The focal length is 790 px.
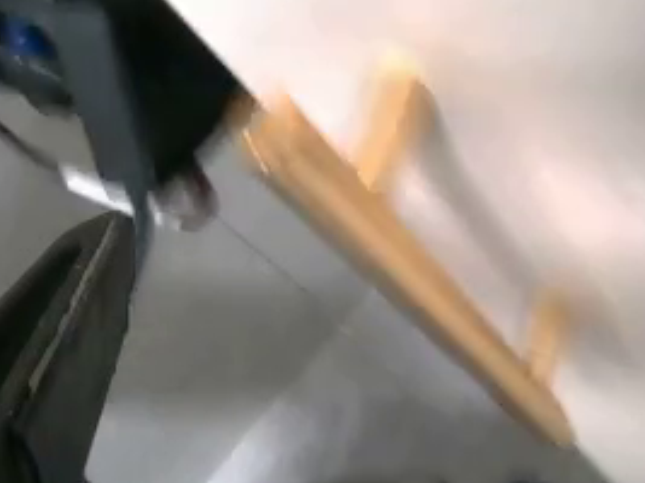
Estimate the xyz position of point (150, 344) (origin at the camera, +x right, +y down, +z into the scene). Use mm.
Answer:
(-199, 120, 943)

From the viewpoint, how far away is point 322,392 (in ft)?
3.453

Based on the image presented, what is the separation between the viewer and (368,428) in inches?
38.84

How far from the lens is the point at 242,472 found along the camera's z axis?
1.092 metres

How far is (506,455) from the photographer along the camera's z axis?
33.35 inches

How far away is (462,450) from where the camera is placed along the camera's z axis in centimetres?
88.6

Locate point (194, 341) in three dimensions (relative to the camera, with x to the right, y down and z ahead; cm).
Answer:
(-15.3, 12.2, 97.3)

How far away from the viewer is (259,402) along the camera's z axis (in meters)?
1.075

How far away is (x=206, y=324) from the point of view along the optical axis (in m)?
0.968

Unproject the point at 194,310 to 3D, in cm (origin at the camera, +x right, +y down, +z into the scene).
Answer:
(-14.9, 8.2, 94.9)

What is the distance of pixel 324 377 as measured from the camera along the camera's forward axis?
1.058 m

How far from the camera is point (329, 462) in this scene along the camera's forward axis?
1009mm
